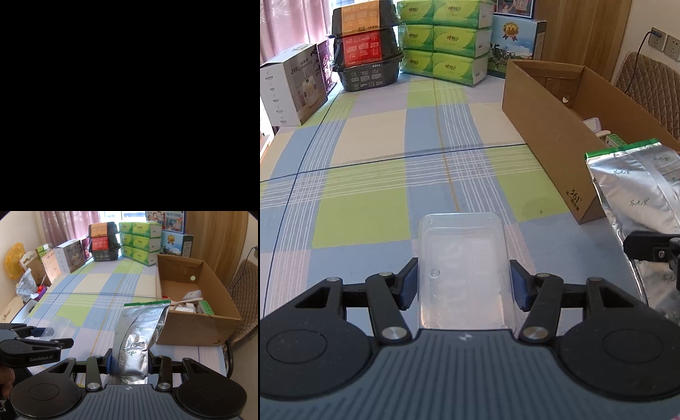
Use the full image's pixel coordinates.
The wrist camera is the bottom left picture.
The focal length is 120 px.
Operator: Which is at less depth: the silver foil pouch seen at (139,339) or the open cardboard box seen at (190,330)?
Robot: The silver foil pouch.
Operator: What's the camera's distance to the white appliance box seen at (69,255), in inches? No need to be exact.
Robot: Approx. 22 in.
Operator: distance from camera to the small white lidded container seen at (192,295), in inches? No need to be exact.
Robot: Approx. 15 in.
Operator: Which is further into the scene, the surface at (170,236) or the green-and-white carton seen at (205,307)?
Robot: The surface at (170,236).
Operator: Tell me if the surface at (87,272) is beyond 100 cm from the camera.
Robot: No.
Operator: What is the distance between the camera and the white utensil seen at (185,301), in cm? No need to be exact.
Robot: Approx. 36 cm.
